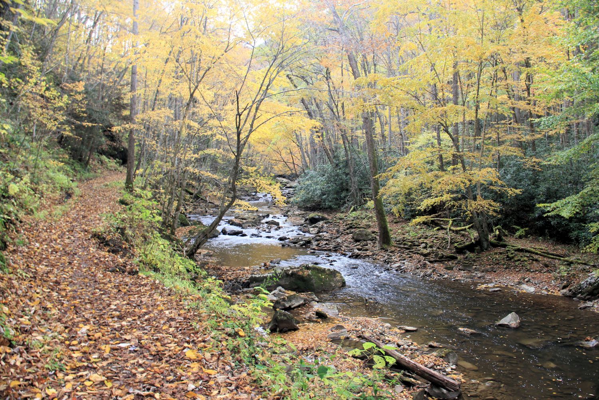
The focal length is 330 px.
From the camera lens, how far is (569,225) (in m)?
10.9

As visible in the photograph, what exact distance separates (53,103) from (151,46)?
4.62 m

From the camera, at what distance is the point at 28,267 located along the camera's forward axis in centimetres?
504

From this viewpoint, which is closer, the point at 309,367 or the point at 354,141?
the point at 309,367

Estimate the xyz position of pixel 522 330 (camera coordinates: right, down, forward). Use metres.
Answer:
(4.45, 2.60, 6.50)

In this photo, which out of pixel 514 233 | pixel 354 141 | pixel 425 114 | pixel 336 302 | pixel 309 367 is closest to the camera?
pixel 309 367

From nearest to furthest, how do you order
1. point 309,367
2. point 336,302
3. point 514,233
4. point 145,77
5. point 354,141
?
point 309,367
point 336,302
point 514,233
point 145,77
point 354,141

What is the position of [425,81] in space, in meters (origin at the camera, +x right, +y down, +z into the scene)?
(4.04, -3.79, 10.41)

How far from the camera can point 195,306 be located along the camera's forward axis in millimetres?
5406

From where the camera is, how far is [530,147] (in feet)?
47.4

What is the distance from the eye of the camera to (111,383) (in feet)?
9.83

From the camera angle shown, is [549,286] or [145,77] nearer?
[549,286]

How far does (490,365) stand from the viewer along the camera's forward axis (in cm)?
529

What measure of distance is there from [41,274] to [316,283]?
6.31 metres

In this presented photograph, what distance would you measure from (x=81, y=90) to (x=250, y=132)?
1175 cm

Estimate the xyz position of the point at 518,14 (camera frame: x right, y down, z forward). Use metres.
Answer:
(8.73, -7.39, 12.99)

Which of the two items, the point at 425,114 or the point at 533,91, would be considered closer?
the point at 425,114

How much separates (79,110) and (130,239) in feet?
39.3

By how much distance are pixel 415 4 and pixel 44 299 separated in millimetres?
13299

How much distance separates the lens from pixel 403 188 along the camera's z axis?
11484mm

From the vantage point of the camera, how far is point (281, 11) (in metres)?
8.44

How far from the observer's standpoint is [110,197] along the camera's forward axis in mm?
12680

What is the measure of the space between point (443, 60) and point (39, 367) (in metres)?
11.8
